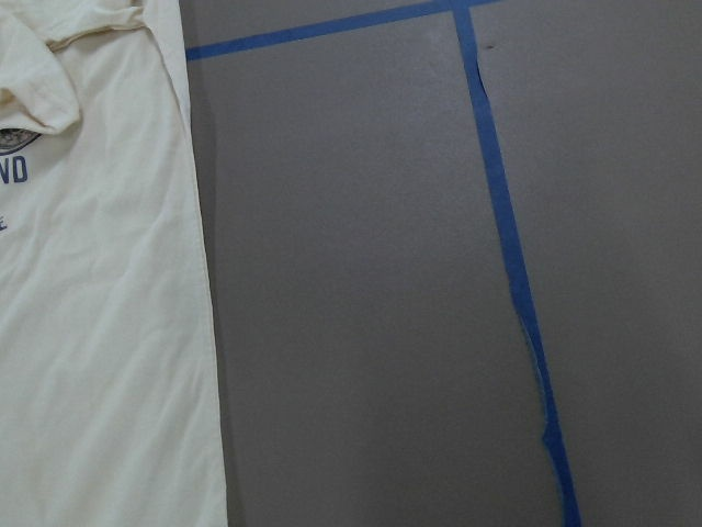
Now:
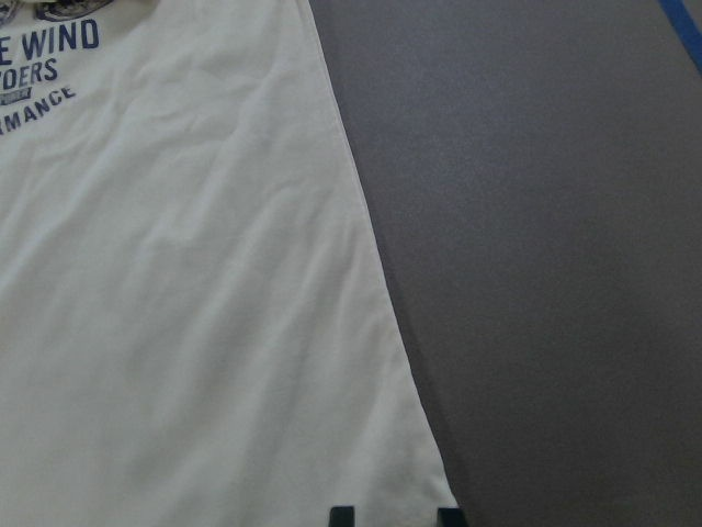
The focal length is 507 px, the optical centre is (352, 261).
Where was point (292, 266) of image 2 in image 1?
[153, 401]
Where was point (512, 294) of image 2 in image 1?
[310, 439]
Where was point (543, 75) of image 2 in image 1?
[372, 238]
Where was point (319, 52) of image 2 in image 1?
[199, 200]
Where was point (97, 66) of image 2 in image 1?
[24, 201]
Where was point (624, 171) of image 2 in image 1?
[416, 337]
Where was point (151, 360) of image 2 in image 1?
[47, 470]
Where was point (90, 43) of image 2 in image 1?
[20, 178]
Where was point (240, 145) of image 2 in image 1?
[127, 287]
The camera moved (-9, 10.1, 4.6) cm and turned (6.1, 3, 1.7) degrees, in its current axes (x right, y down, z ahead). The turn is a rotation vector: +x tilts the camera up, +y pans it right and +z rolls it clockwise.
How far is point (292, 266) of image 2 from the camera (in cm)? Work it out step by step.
Same point in image 1: (153, 401)
Lens distortion: small
With the camera's turn undone = (153, 401) rotated by (-6.1, -3, -1.7) degrees = (119, 472)
Parallax in y = 472 - 266 = 206 px
Pixels from centre = 472 - 261 = 211 px
Depth = (focal length * move down - pixels from centre * move ahead) / parallax = (507 * 10.1 - 211 * 4.6) / 206 = (5120.7 - 970.6) / 206 = 4150.1 / 206 = 20.1 cm
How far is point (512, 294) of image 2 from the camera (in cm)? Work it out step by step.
Same point in image 1: (310, 439)
Lens distortion: small
With the camera's turn undone = (310, 439) rotated by (-6.1, -3, -1.7) degrees = (287, 505)
Parallax in x = 287 - 512 = -225 px
Pixels from centre = 287 - 352 = -65 px
Depth = (focal length * move right - pixels from centre * move ahead) / parallax = (507 * (-9) - (-65) * 4.6) / (-225) = (-4563 - (-299)) / (-225) = -4264 / (-225) = 19.0 cm
